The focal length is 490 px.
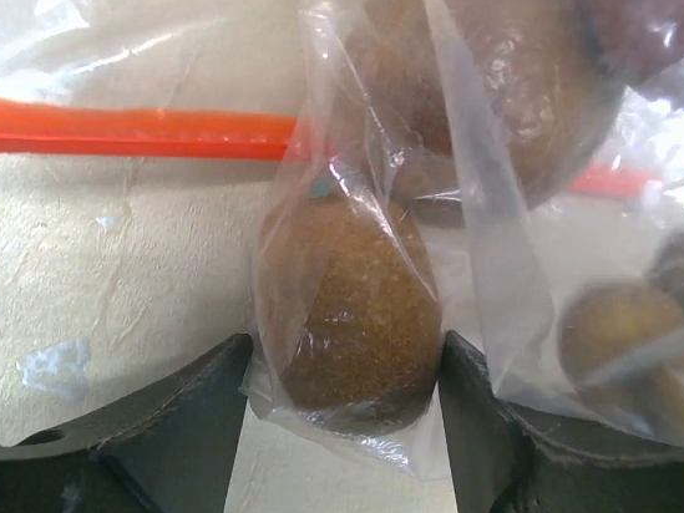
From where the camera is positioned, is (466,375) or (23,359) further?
(23,359)

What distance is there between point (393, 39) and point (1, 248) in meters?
0.117

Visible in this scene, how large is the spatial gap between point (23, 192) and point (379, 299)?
0.093m

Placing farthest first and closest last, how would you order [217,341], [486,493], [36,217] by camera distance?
[217,341]
[36,217]
[486,493]

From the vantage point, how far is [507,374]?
10.3 centimetres

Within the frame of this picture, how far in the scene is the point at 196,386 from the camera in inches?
4.02

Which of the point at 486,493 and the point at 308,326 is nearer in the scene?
the point at 486,493

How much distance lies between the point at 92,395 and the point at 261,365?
4.7 cm

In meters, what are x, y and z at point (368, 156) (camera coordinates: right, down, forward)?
(0.008, -0.028, 0.137)

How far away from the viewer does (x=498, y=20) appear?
0.137 meters

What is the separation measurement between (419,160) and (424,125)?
0.010 metres

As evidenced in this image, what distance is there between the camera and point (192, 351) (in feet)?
0.483

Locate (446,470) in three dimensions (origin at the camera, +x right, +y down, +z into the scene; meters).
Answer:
(0.043, 0.088, 0.195)

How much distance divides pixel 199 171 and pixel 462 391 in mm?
93

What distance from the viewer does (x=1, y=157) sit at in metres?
0.120

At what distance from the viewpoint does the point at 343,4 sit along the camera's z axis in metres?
0.147

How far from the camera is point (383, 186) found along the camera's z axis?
0.440 feet

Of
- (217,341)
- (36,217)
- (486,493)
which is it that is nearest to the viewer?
(486,493)

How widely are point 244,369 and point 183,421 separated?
0.159 feet

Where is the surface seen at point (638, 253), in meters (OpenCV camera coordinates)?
(0.146, -0.002, 0.229)

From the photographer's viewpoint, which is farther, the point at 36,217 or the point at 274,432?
the point at 274,432

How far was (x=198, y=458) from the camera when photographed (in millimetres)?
103

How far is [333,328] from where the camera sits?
0.417 ft
